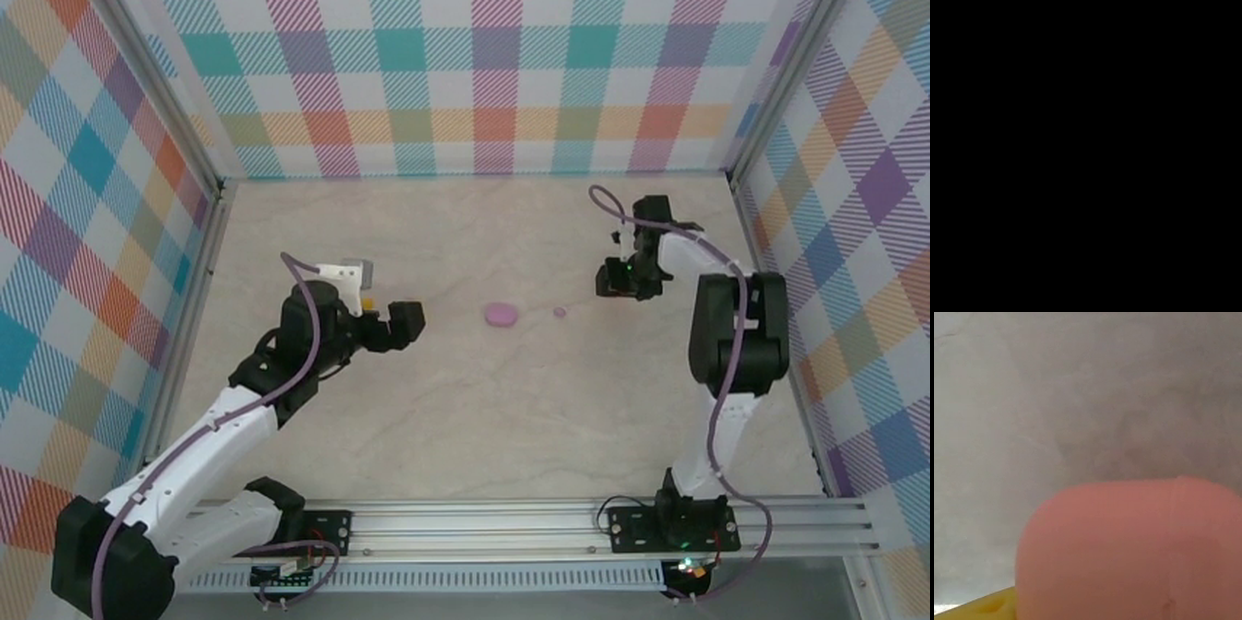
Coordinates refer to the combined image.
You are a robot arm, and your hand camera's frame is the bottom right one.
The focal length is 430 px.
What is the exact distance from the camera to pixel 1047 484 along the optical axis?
103 millimetres

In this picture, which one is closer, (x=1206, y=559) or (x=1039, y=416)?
(x=1206, y=559)

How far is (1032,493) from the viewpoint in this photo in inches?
4.13

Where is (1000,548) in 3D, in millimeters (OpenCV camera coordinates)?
(-21, 21, 111)

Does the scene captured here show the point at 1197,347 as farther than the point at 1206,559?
Yes

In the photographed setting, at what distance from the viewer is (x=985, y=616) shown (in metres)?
0.080

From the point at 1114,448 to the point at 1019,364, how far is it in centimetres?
2.8

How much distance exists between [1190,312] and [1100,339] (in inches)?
0.77

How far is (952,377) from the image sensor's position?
0.336 feet

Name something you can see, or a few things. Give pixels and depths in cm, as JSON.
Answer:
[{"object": "salmon case", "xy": [1144, 595], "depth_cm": 6.4}]

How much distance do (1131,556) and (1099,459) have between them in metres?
0.036

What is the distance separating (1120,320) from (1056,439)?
30mm

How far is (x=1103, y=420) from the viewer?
0.095m

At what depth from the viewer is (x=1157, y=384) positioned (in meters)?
0.089

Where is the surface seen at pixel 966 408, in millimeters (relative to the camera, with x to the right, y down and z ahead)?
(-28, -14, 104)

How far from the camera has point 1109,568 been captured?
6.6 cm

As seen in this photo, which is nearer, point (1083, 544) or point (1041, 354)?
point (1083, 544)

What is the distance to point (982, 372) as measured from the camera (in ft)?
0.328
